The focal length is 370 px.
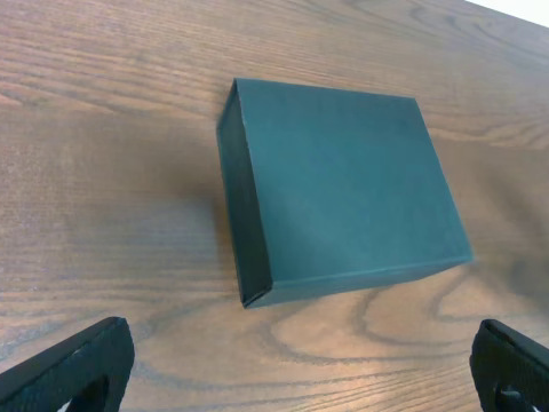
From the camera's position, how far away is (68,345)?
7.8 cm

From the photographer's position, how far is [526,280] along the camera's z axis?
46.5 cm

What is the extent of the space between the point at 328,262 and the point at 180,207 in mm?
148

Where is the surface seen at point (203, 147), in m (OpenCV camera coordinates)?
(-0.071, -0.059, 0.378)

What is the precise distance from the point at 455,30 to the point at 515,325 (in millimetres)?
529

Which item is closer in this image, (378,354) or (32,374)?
(32,374)

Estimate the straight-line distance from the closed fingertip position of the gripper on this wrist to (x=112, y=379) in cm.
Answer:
4.5

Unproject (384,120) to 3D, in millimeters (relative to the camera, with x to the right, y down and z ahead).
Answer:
(110, -85, 363)

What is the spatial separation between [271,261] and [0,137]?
0.25 metres

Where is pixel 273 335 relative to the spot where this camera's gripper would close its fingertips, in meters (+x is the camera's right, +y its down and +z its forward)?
(-0.006, 0.080, 0.231)

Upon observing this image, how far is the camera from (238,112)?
1.035 ft

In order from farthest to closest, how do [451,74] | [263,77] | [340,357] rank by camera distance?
[451,74] > [263,77] > [340,357]

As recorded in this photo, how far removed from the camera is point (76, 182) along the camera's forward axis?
0.32 meters

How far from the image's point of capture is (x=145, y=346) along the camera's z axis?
0.952 feet

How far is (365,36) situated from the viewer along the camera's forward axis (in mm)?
553

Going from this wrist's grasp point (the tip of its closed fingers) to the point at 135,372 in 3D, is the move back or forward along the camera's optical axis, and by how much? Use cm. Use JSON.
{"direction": "forward", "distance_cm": 18.6}

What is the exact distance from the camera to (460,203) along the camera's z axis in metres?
0.48

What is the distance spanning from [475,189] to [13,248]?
1.720 feet

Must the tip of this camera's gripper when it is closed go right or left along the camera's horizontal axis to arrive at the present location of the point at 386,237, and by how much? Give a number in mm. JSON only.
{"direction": "right", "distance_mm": 88}

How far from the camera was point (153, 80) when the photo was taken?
1.277ft

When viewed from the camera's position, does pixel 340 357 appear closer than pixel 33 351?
No

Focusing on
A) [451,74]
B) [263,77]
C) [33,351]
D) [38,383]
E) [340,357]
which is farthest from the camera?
[451,74]

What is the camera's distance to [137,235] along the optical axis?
1.056 ft

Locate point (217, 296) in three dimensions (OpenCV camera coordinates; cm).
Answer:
(-4.8, 7.8, 32.4)

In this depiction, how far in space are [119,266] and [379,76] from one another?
0.42 metres

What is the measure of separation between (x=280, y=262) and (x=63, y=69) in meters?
0.28

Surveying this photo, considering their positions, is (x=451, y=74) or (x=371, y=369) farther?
(x=451, y=74)
